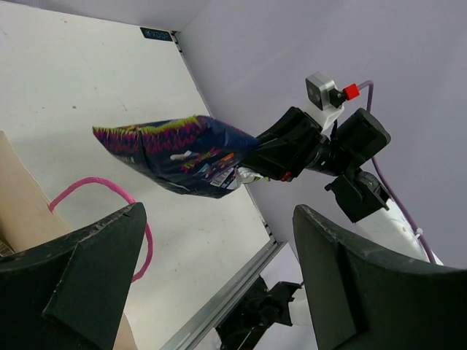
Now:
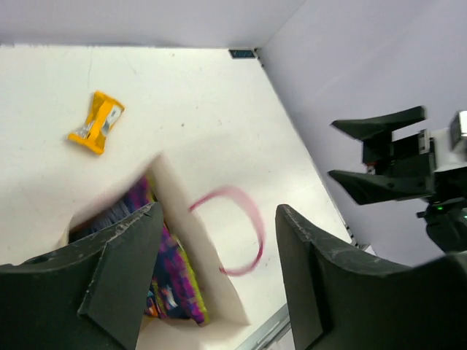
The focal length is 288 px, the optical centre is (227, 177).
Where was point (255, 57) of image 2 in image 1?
[173, 40]
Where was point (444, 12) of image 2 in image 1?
[353, 11]
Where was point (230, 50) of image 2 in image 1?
[142, 28]
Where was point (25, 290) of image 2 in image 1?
on the gripper
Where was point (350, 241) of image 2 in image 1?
[269, 239]
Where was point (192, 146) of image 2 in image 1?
[86, 133]
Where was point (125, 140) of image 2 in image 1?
out of view
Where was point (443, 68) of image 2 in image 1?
[353, 67]
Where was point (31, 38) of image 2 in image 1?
out of view
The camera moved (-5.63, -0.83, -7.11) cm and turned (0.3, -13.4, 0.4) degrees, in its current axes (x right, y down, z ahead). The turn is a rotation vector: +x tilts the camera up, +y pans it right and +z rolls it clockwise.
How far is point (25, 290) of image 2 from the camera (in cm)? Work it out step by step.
In image 1: it moves with the camera, so can't triangulate
Depth by eye ≈ 5.2 cm
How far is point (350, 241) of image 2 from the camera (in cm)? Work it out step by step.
In image 1: (269, 239)
Lens distortion: small
Without the rotation = (269, 239) rotated by (-0.3, 13.4, -0.4) degrees = (342, 244)
Shift in x = 342 − 350 = -8 px, too small to triangulate
Depth by eye ≈ 87.4 cm
